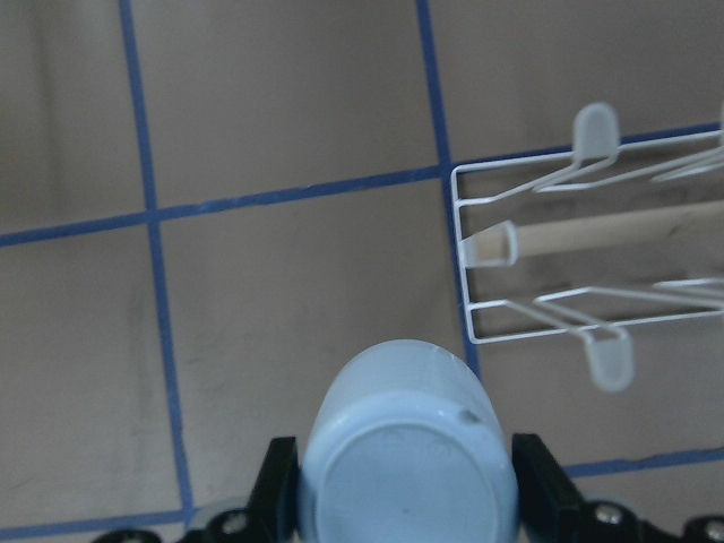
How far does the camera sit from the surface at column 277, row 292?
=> ~41.6 centimetres
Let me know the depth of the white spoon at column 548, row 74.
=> can't see any white spoon
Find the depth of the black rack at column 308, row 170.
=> not visible
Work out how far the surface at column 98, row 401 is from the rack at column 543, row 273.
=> ~36.8 centimetres
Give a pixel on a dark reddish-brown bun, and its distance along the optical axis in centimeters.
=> no dark reddish-brown bun visible
